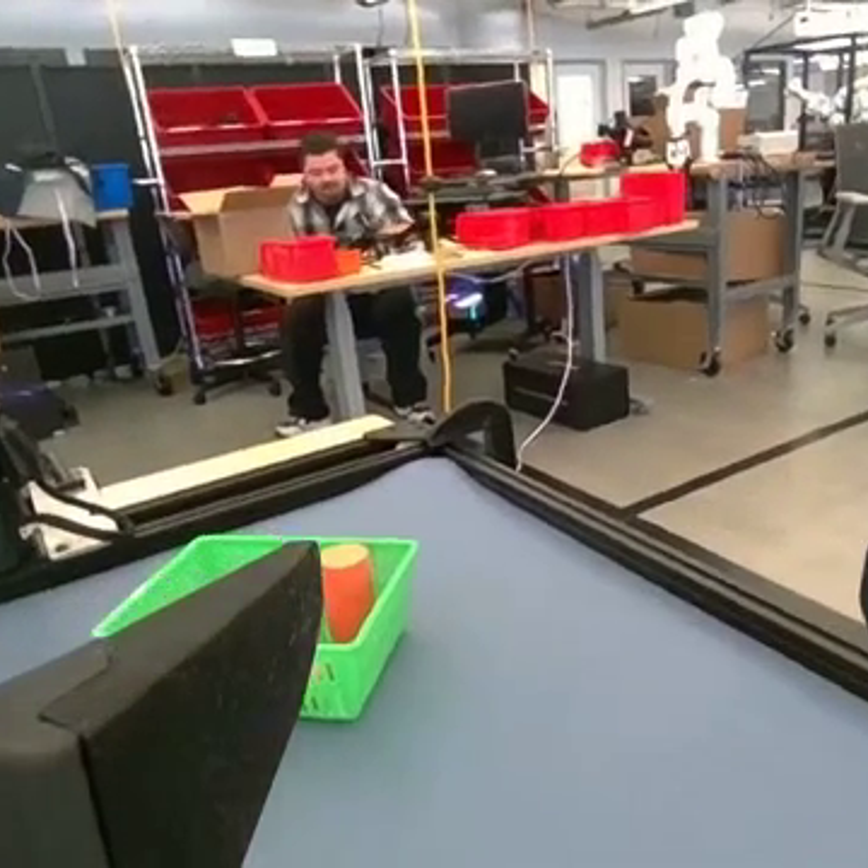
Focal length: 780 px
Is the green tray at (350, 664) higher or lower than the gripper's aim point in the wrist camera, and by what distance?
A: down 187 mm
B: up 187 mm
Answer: A: down 187 mm
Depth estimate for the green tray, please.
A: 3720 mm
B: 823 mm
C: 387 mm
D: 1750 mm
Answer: C: 387 mm
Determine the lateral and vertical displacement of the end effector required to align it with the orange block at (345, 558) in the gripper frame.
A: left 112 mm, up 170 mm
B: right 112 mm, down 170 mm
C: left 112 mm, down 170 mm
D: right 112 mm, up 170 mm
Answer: C: left 112 mm, down 170 mm
